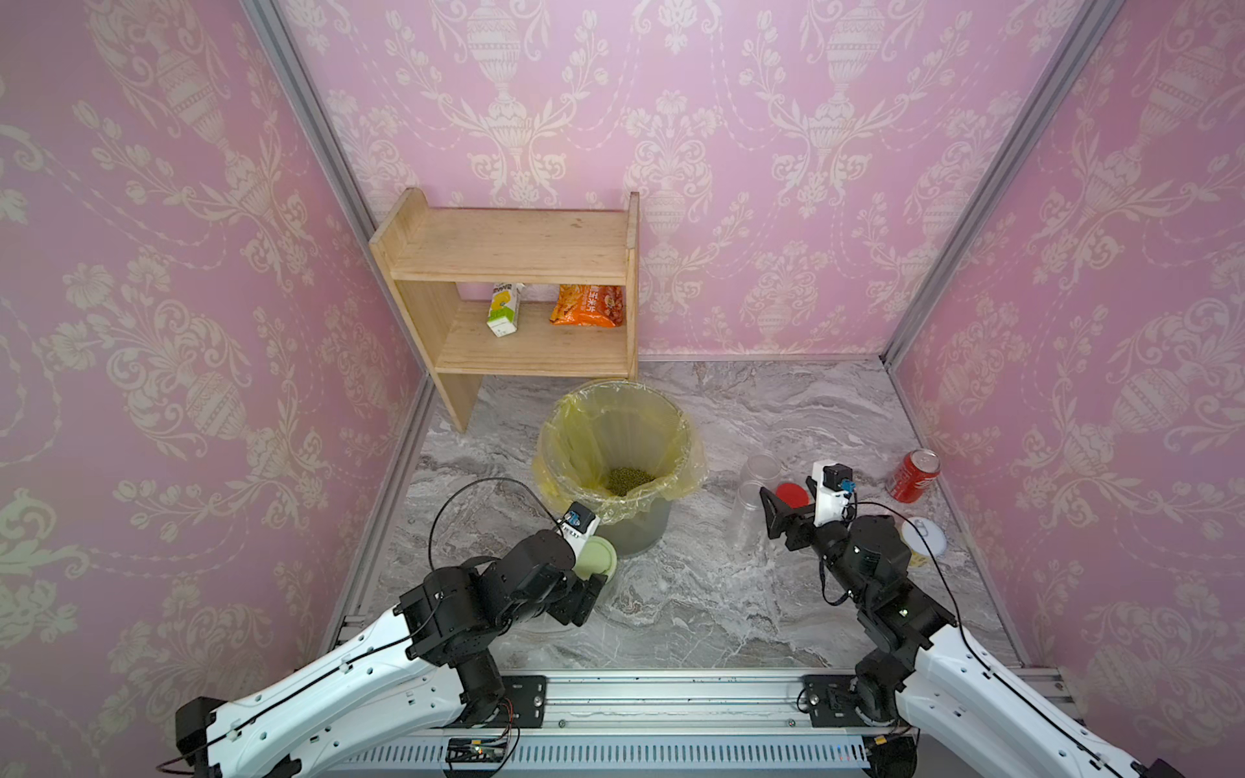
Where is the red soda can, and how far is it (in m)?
(917, 469), 0.900 m
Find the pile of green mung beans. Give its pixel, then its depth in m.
(617, 478), 0.985 m
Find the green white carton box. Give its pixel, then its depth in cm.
(502, 319), 94.3 cm
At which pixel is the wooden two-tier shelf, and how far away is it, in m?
(486, 292), 0.990 m
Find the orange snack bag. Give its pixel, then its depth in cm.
(577, 305), 96.6 cm
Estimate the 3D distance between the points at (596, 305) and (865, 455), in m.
0.67
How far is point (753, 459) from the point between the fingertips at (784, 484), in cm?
11.5
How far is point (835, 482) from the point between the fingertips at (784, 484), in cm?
14.5
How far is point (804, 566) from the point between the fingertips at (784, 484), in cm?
20.6
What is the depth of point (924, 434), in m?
1.13
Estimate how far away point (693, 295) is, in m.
1.11
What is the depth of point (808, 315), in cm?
116.6
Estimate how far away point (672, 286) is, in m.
1.10
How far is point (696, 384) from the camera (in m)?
1.18
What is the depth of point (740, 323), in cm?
118.1
